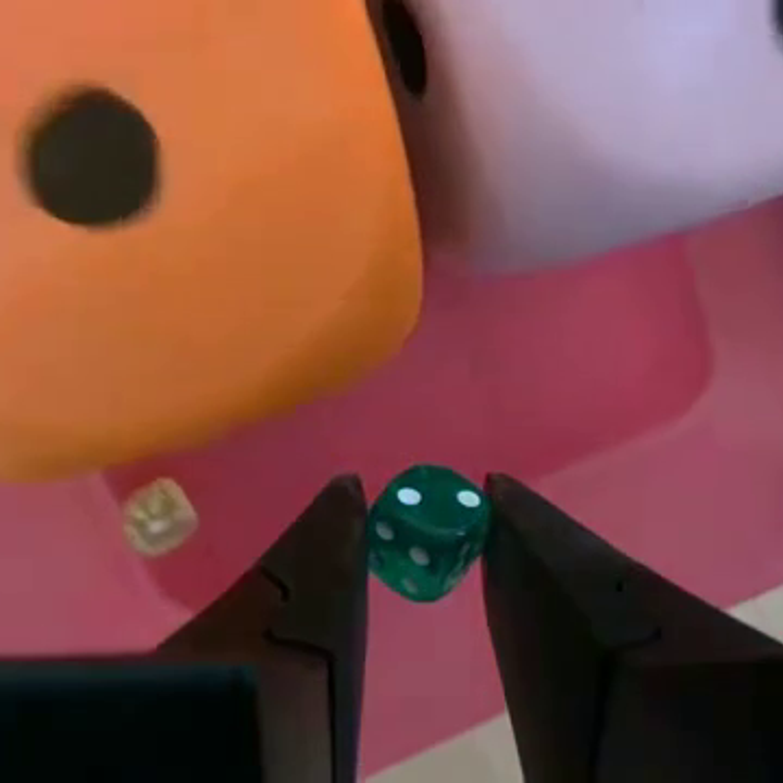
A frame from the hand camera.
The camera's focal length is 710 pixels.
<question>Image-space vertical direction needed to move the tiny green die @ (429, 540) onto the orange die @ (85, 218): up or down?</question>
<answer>Up</answer>
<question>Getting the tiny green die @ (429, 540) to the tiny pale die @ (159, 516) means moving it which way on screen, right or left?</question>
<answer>Left</answer>
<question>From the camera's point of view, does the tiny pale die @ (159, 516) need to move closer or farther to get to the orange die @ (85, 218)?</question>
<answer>Closer</answer>
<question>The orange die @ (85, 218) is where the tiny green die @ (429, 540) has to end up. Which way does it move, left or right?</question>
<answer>Left</answer>
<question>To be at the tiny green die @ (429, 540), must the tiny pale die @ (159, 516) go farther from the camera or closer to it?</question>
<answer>Closer</answer>
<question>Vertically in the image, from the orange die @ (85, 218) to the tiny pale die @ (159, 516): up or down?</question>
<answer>Down</answer>
